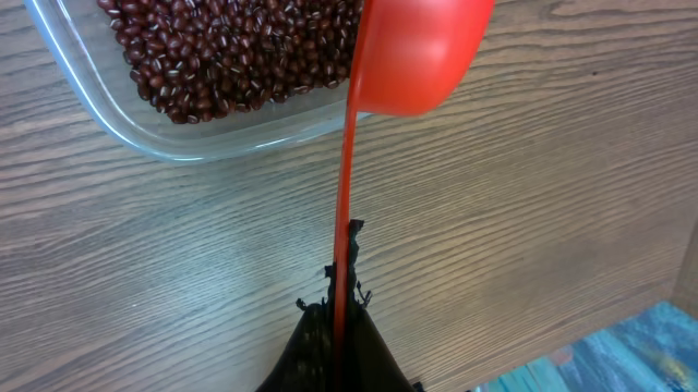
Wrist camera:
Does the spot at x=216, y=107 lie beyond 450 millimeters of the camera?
Nope.

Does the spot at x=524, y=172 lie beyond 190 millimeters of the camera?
Yep.

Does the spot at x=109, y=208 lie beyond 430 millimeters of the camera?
Nope.

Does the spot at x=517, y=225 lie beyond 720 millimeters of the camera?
Nope.

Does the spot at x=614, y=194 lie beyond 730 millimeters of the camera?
Nope.

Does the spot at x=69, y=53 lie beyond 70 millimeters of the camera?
Yep.

